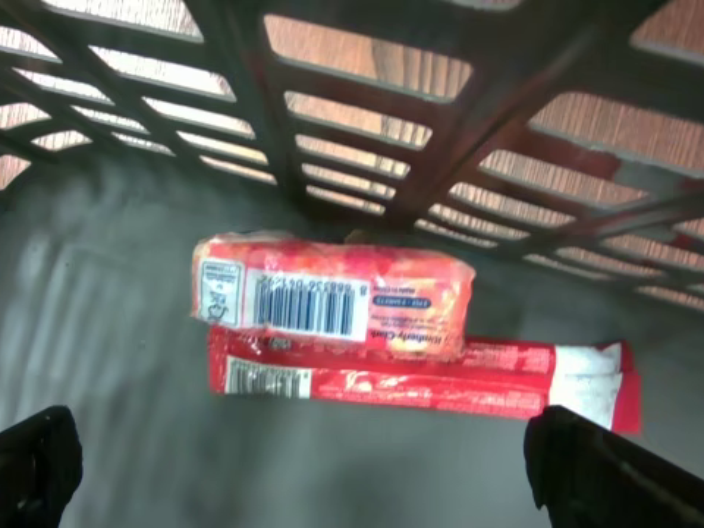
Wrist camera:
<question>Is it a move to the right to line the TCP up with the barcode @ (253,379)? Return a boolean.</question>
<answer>False</answer>
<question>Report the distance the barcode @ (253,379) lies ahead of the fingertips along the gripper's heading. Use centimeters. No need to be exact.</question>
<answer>Around 7 centimetres.</answer>
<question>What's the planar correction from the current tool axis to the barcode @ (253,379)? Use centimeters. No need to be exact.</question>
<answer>Left: 2 centimetres; down: 4 centimetres.</answer>
